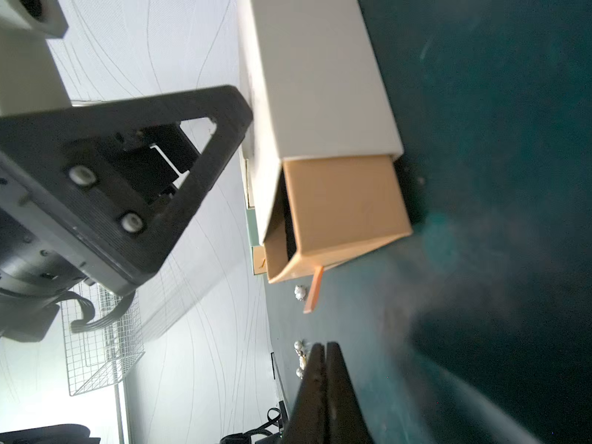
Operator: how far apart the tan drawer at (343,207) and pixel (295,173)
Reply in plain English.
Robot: As the crow flies, the tan drawer at (343,207) to pixel (295,173) is 14 mm.
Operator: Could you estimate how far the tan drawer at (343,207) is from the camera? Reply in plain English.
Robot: Measured from the camera, the tan drawer at (343,207) is 62 mm away.
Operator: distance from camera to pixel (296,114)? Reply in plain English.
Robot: Pixel (296,114) has a depth from the camera of 66 mm.
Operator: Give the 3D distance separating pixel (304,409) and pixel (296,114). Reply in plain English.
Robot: From pixel (304,409) to pixel (296,114) it is 73 mm.
